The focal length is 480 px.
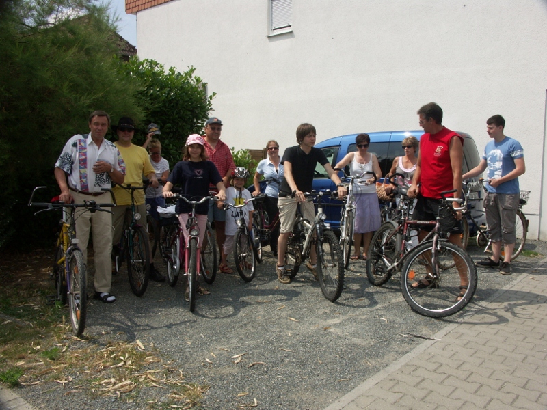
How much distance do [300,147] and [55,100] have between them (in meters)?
2.93

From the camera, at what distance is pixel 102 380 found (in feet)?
11.5

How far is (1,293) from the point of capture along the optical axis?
217 inches

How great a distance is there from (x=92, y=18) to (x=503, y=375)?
6.15 metres

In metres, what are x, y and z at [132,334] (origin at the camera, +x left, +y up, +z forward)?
(1.30, -1.19, 4.39)

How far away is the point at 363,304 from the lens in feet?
17.1

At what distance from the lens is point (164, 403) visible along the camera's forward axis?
125 inches

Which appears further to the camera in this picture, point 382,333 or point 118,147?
point 118,147

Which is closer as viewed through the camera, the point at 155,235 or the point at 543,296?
the point at 543,296

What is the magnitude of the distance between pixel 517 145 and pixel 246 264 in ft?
13.0

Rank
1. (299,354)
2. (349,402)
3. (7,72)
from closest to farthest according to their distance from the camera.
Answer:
(349,402)
(299,354)
(7,72)

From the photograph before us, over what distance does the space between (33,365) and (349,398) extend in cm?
245

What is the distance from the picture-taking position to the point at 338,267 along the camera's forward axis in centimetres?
502

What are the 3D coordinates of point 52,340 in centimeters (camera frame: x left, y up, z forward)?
(194, -120, 421)

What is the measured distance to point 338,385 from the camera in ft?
11.3

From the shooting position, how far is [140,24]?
58.4ft

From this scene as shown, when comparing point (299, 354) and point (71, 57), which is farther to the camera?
point (71, 57)

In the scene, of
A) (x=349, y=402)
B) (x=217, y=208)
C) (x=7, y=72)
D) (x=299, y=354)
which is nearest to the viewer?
(x=349, y=402)

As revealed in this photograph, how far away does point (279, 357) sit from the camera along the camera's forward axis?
3.90 meters

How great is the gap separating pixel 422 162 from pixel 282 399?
3237 mm

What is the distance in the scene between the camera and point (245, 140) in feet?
48.3

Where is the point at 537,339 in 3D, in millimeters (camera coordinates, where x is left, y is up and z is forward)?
(-2354, -1206, 4270)

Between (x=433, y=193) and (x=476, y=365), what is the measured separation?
81.7 inches
